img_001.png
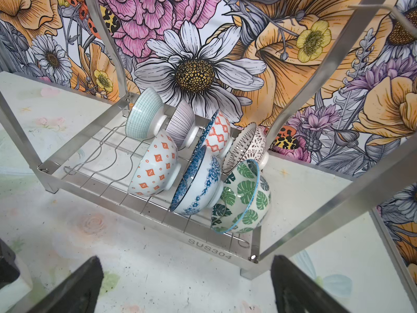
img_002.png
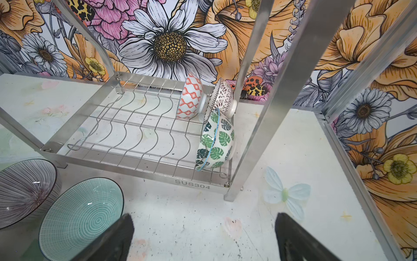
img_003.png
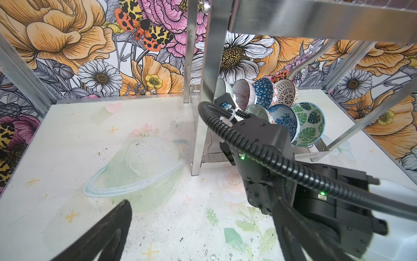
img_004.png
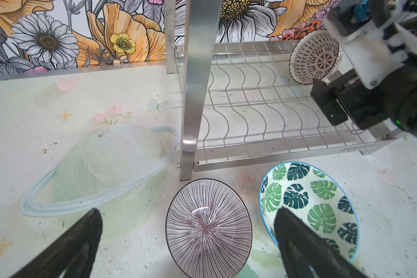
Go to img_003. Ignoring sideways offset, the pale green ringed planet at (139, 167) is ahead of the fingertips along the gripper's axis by 25 cm.
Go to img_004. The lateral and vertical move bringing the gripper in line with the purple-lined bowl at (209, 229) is 3 cm right and 18 cm down.
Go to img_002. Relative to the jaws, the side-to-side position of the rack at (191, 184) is 2 cm left.
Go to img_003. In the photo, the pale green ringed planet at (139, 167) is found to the left of the gripper.
